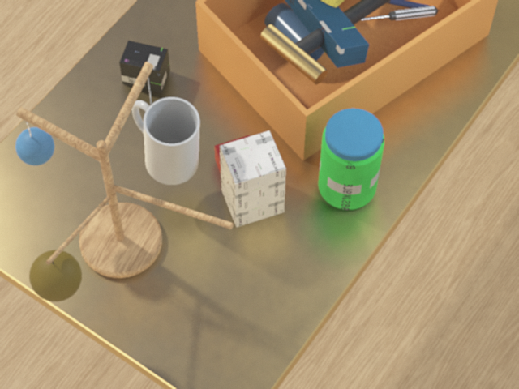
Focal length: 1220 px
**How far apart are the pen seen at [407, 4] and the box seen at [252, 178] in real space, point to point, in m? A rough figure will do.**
approx. 0.5m

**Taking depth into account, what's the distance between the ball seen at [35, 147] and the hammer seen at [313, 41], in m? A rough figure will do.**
approx. 0.4m

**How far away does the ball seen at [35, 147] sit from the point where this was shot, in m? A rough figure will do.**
approx. 1.6m

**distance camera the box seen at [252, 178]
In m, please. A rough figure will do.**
approx. 1.7m

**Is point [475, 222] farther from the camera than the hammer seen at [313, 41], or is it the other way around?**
point [475, 222]

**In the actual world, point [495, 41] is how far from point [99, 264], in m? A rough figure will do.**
approx. 0.7m

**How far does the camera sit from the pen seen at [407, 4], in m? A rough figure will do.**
approx. 1.9m

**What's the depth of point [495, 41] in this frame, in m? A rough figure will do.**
approx. 1.9m

